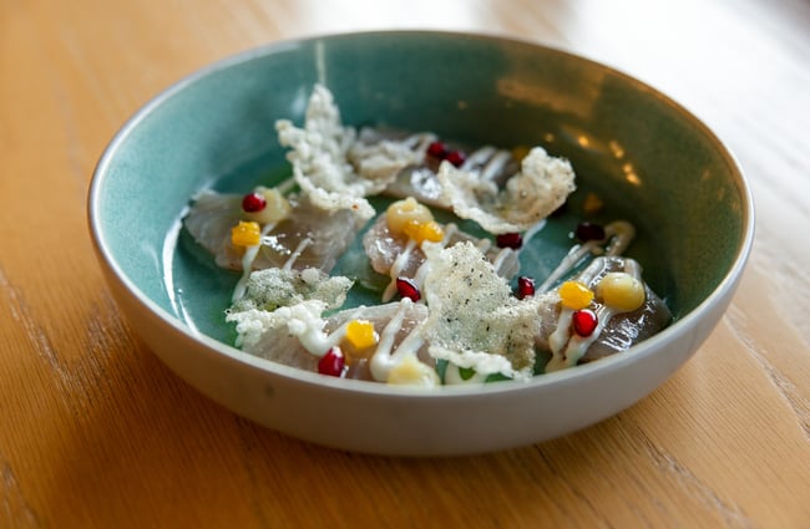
Is the white bowl rim at 386,388 less than 410mm out from the lens? Reply YES or NO.
Answer: YES
Is the raw fish slice at 279,238 less than 900mm out from the lens? Reply YES or NO.
Answer: YES
Is point 501,110 less than 330mm out from the lens? Reply YES or NO.
Answer: NO
Is point 668,51 less than 1000mm out from the lens? Reply YES or NO.
Answer: YES
Is point 771,386 less than 800mm out from the lens? Reply YES or NO.
Answer: YES
Is point 0,352 less than 200mm out from the lens? Reply YES or NO.
Answer: NO
